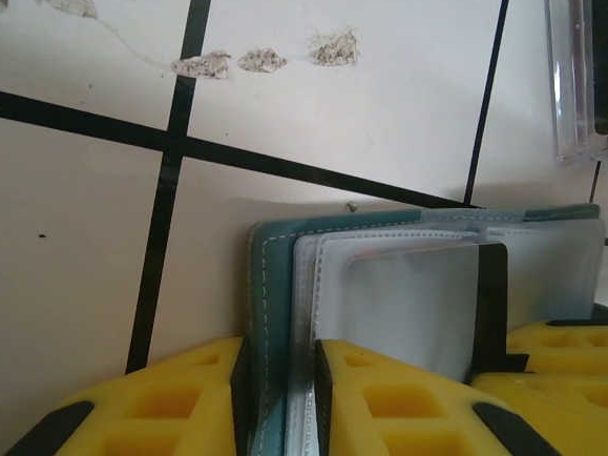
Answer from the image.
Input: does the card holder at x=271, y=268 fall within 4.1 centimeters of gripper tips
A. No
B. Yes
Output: B. Yes
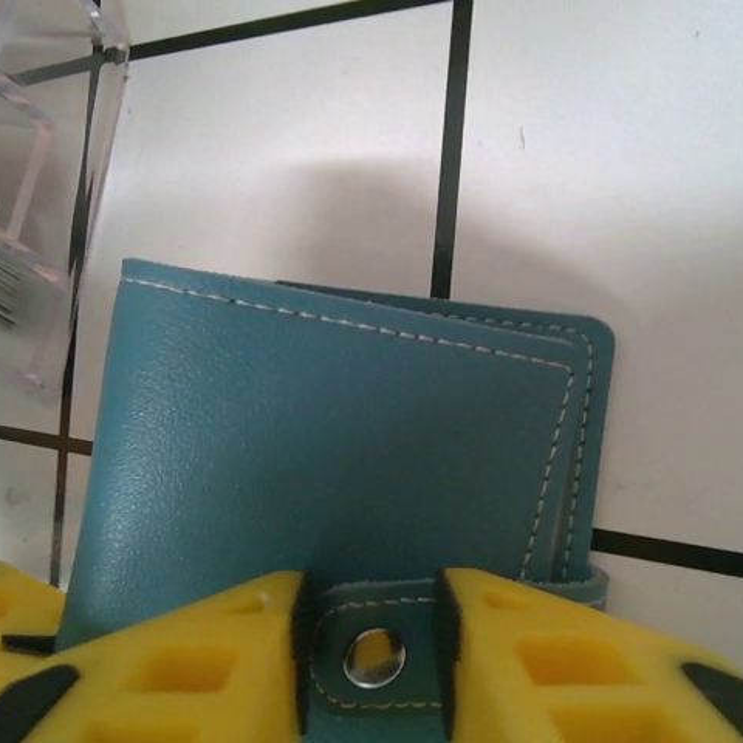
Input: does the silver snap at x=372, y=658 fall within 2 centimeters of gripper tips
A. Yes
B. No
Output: A. Yes
